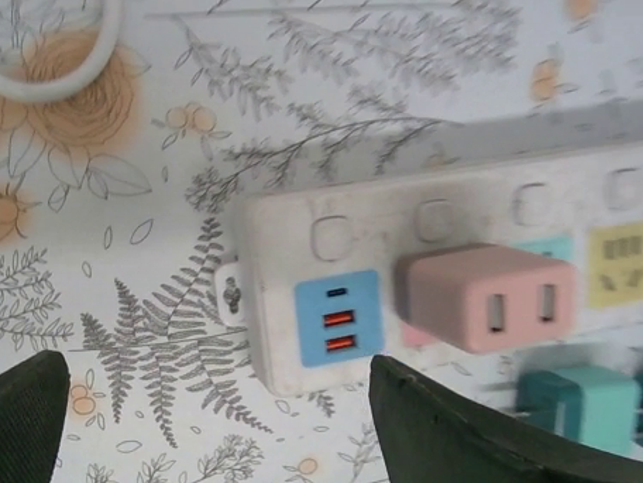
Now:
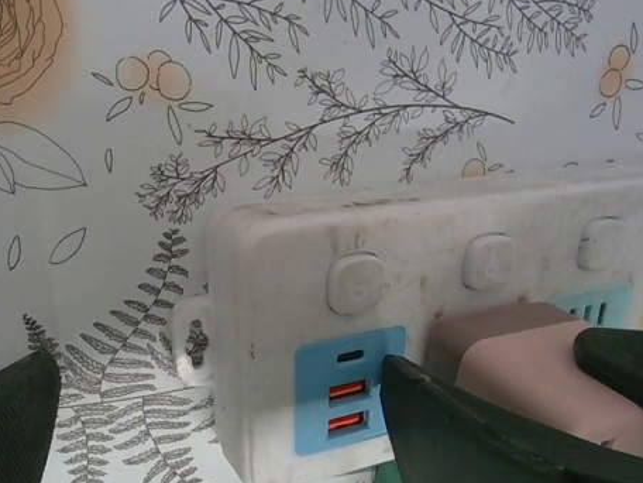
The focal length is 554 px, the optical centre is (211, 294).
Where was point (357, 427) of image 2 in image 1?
[349, 347]
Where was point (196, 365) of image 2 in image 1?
[233, 311]
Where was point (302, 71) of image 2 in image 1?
[291, 105]
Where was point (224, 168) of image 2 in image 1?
[242, 174]
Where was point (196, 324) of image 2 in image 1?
[230, 280]
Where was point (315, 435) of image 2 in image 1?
[316, 351]
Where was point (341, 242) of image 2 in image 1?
[317, 209]
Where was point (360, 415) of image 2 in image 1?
[350, 338]
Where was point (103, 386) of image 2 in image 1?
[169, 330]
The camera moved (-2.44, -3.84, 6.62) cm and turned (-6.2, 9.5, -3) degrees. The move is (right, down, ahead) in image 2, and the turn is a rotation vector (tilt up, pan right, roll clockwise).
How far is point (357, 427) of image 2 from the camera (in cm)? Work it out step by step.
Same point in image 1: (349, 347)
Lens distortion: small
Corrected for the turn = (349, 347) rotated by (6.2, -9.5, 3) degrees = (253, 291)
Disparity in y = 291 - 427 = -136 px
Pixels from centre = 291 - 294 = -3 px
Depth = (focal length * move down - pixels from centre * move ahead) / disparity = (554 * (-3.84) - (-3) * 6.62) / (-136) = (-2127.36 - (-19.86)) / (-136) = -2107.5 / (-136) = 15.5 cm
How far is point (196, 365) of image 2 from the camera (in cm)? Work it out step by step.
Same point in image 1: (233, 311)
Lens distortion: small
Corrected for the turn = (233, 311) rotated by (6.2, -9.5, 3) degrees = (141, 249)
Disparity in y = 249 - 365 = -116 px
Pixels from centre = 249 - 294 = -45 px
Depth = (focal length * move down - pixels from centre * move ahead) / disparity = (554 * (-3.84) - (-45) * 6.62) / (-116) = (-2127.36 - (-297.9)) / (-116) = -1829.46 / (-116) = 15.8 cm
